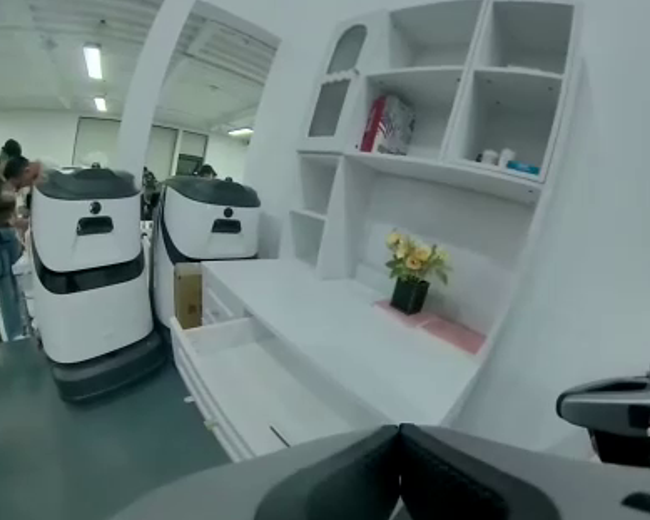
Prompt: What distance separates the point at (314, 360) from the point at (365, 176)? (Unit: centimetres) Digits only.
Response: 82.4

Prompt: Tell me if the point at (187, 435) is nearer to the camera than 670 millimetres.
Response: no

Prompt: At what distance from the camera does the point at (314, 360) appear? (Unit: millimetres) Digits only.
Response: 524

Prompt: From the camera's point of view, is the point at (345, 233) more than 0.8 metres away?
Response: yes

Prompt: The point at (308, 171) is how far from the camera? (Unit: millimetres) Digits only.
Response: 1221

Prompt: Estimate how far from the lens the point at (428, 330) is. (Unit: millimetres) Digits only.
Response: 737

